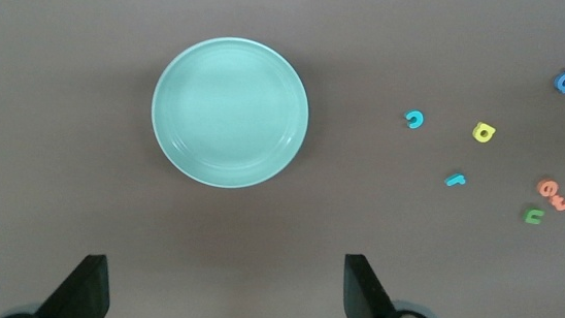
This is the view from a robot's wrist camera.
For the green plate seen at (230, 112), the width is 19.7 cm.
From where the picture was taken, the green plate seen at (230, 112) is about 52.5 cm away.
